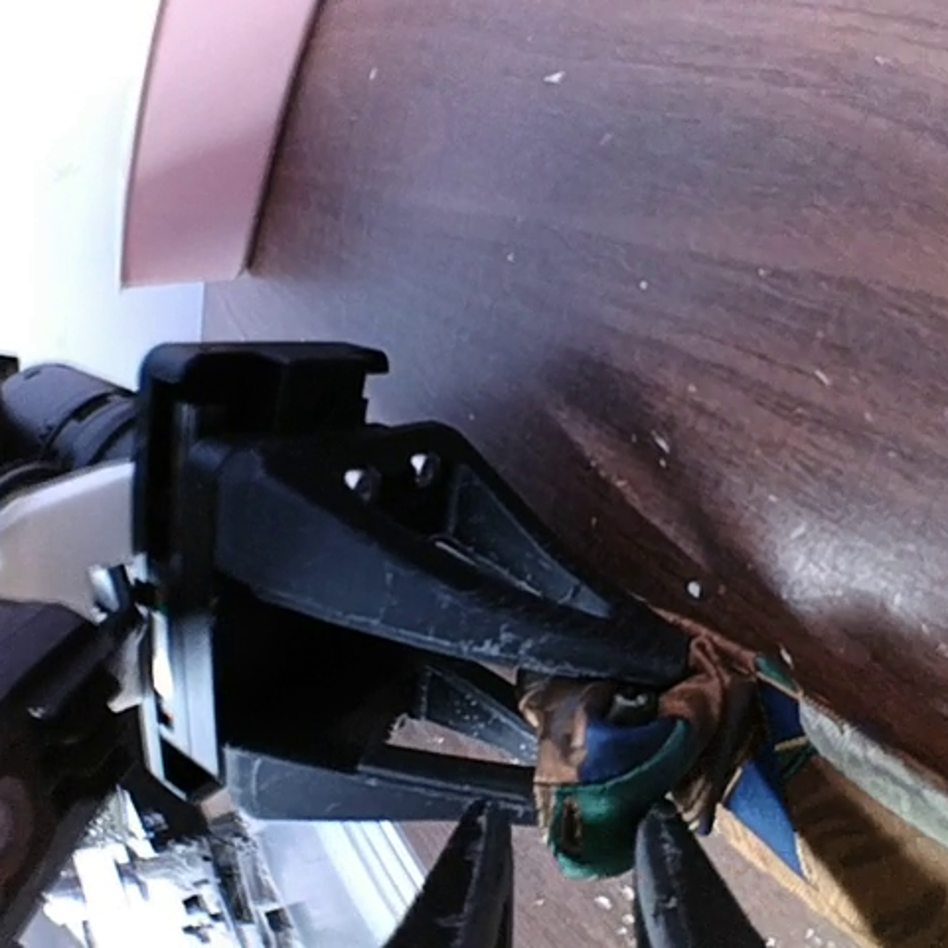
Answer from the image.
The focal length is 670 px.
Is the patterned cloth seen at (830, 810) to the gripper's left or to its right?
right
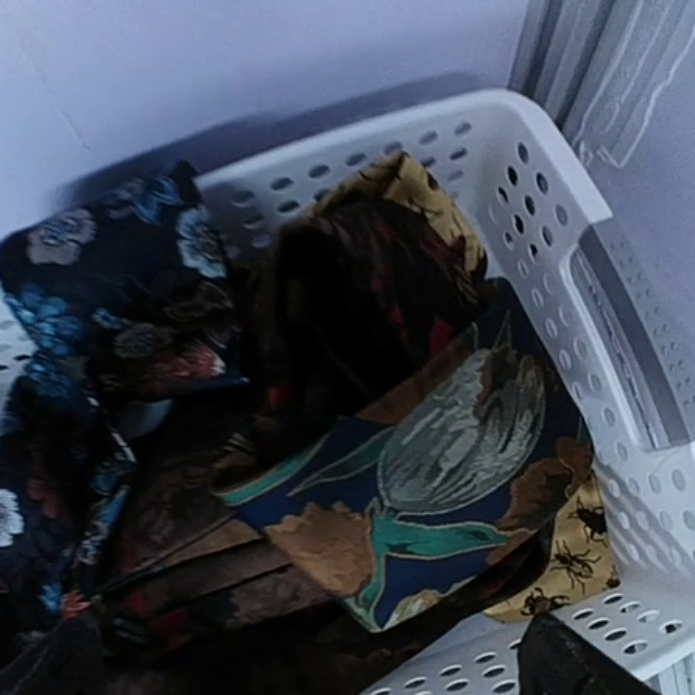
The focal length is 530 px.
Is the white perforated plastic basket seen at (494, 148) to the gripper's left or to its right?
right
